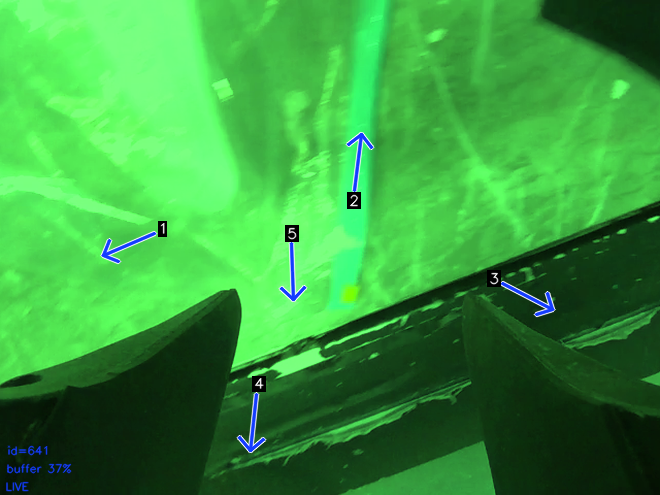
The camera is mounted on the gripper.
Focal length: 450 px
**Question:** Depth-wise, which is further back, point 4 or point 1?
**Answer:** Point 4 is more distant.

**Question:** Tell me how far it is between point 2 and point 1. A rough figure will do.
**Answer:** About 6 inches, straight-line.

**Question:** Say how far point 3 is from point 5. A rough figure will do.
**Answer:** 6 inches

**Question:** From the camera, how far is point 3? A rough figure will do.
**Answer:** Around 11 inches.

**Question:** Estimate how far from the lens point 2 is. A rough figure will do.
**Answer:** About 9 inches from the camera.

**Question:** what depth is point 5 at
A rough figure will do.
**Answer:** Its depth is about 11 inches.

